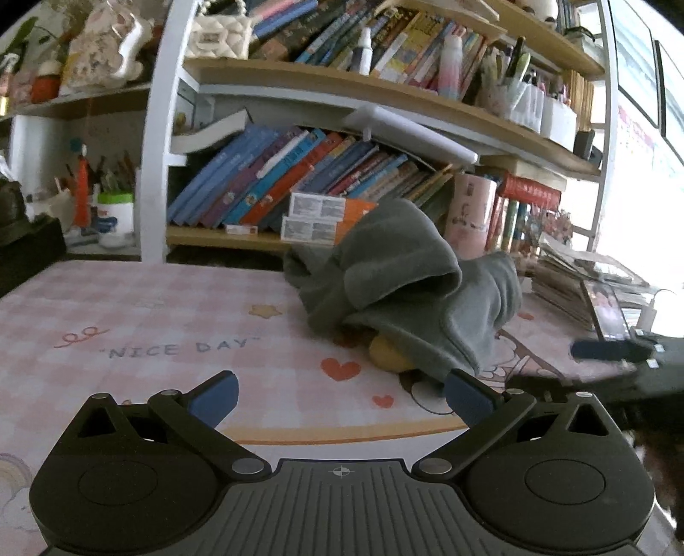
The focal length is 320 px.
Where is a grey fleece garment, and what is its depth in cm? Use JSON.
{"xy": [406, 291], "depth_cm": 27.2}
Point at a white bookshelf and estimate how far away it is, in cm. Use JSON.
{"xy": [158, 143], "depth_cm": 37.6}
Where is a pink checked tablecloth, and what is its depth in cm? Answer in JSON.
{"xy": [150, 317], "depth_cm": 29.4}
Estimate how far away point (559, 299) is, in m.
0.517
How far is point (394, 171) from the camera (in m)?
0.557
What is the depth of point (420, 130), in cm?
43.0
